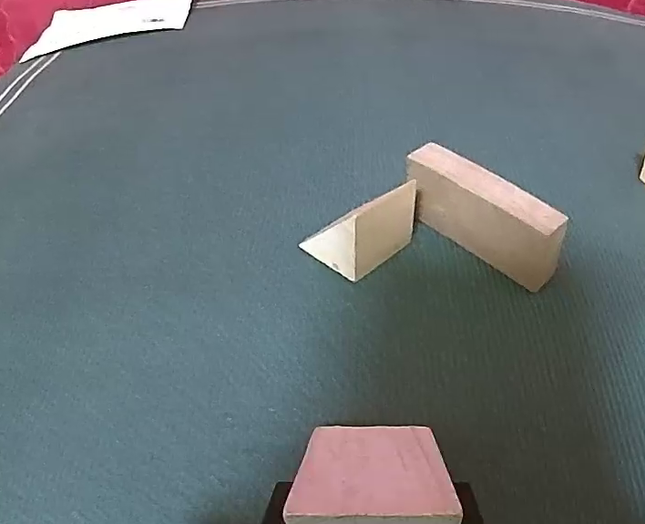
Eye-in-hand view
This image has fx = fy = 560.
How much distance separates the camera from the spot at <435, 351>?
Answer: 16.3 cm
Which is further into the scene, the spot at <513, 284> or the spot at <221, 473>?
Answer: The spot at <513, 284>
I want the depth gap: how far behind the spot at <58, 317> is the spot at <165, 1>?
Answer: 28.0 cm
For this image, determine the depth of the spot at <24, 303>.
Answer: 19.0 cm
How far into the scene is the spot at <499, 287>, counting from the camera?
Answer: 18.2 cm
